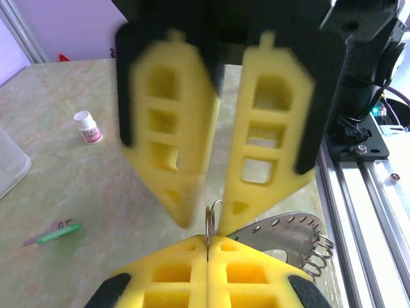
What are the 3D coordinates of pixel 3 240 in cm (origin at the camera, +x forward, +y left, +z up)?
(31.4, 25.3, -10.9)

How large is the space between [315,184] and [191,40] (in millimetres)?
289

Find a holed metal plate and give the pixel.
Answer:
(288, 231)

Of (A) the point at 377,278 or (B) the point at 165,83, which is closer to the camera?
(B) the point at 165,83

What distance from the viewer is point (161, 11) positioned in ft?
0.242

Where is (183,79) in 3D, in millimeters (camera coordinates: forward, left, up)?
(76, 6, 22)

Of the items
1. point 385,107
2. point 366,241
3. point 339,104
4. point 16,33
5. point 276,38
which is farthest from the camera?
point 16,33

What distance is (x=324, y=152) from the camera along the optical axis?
35.0 centimetres

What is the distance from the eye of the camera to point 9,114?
0.531 m

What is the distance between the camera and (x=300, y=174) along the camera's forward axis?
7.6cm

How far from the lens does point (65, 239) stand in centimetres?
30.3

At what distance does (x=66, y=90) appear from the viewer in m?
0.574

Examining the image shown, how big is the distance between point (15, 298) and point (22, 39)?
710 millimetres

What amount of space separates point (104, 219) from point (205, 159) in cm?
25.9

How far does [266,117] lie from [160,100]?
3.3 cm

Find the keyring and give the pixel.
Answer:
(211,219)

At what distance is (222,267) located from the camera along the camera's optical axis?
0.223 ft

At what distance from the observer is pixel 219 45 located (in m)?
0.107

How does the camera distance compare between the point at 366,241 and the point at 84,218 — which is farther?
the point at 84,218

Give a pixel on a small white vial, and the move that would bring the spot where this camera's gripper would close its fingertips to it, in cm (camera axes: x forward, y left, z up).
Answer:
(87,126), offset (30.8, 18.9, 7.3)
